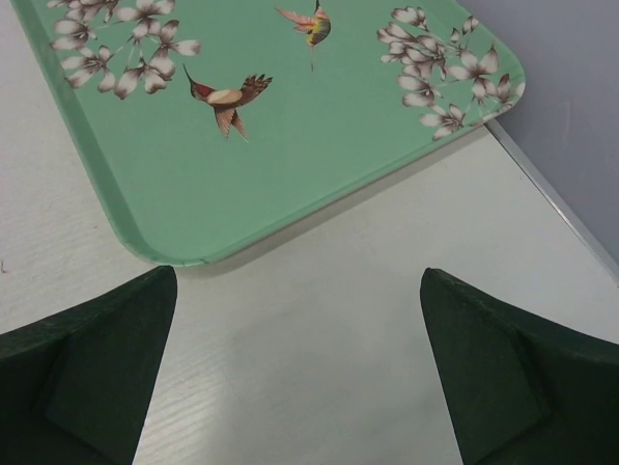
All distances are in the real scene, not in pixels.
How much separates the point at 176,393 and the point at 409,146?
210mm

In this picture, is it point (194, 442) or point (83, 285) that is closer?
point (194, 442)

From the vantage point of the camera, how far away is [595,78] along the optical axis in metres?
0.267

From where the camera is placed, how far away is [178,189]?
0.257 m

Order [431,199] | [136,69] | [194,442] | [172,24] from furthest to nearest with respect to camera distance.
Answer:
[172,24]
[136,69]
[431,199]
[194,442]

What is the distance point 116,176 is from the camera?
0.848 ft

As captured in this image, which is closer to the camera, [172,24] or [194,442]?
[194,442]

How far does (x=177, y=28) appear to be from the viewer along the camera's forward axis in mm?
316

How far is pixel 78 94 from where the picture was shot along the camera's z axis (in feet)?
0.934

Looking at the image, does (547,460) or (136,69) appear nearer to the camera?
(547,460)

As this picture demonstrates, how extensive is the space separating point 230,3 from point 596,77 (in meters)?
0.277

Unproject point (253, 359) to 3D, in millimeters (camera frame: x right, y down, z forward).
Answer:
(-30, 68, 219)

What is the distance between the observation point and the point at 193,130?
0.907 feet

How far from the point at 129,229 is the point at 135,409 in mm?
147

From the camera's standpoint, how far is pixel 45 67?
0.284 m

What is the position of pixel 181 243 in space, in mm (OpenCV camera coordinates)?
(-76, 6, 242)

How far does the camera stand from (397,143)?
0.282 meters

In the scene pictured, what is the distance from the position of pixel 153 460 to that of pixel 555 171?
0.332 meters

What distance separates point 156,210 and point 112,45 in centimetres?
15.2

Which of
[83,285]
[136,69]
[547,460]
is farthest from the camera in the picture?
[136,69]

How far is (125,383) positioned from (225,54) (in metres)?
0.267

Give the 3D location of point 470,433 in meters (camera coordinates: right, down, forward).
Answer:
(0.043, 0.053, 0.108)

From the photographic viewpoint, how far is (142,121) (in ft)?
0.909
